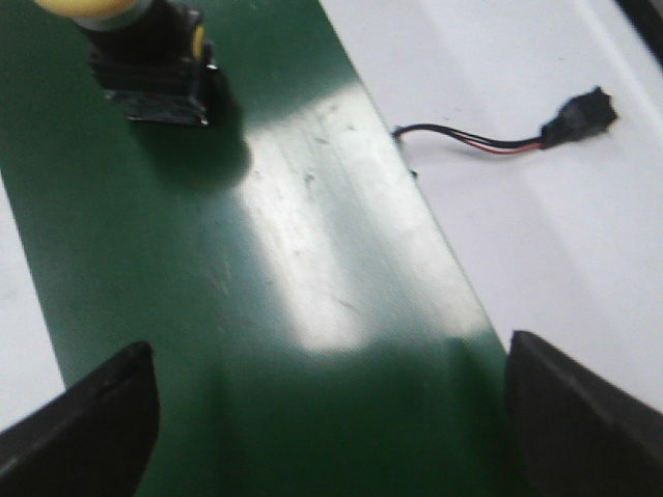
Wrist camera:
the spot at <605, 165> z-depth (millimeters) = 273
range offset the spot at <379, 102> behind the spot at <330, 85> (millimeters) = 74
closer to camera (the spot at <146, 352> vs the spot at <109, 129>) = spot at <146, 352>
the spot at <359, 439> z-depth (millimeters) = 177
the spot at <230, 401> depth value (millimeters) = 180
